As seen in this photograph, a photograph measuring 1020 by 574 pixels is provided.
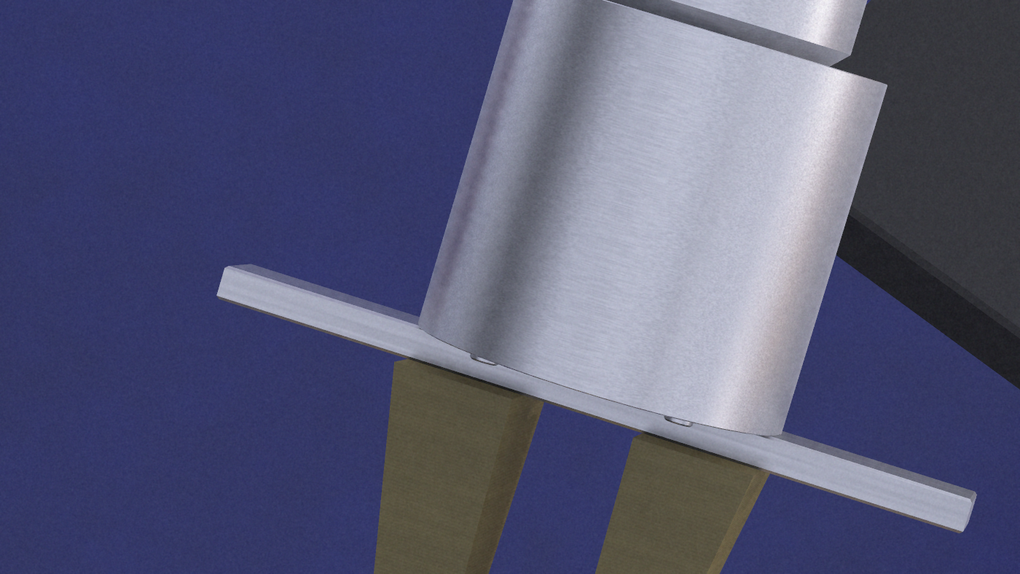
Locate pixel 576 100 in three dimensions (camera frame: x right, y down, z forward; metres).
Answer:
(0.011, -0.030, 0.581)

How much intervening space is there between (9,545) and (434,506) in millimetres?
1494

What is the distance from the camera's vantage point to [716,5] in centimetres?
58.1

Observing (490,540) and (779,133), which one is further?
(490,540)

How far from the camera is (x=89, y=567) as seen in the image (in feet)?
6.765

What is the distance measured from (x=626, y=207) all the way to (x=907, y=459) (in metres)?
1.578

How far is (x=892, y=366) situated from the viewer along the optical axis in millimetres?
2168

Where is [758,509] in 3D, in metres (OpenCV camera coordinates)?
(0.146, 0.131, 2.111)

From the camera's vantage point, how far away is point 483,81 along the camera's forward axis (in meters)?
2.254

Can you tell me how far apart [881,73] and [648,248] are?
2.057 feet

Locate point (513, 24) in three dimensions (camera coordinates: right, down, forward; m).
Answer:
(0.001, -0.044, 0.599)

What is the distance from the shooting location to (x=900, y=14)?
3.955 feet

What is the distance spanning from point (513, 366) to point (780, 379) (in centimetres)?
4.6

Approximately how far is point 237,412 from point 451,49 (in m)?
0.294

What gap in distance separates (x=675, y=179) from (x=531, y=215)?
0.025 meters

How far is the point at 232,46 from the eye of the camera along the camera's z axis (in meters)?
2.255

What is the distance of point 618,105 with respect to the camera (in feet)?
1.894

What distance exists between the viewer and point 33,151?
2.204 metres

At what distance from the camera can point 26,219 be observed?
2.179 meters
